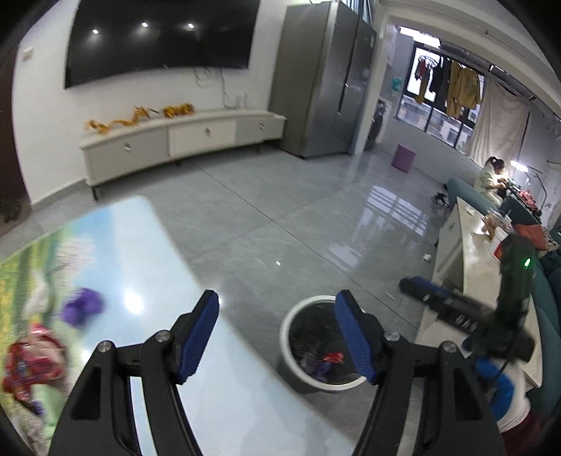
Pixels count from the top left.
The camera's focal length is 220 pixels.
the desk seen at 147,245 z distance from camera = 31 centimeters
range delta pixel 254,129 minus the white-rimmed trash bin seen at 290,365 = 141 centimeters
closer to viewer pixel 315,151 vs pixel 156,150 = Pixel 156,150
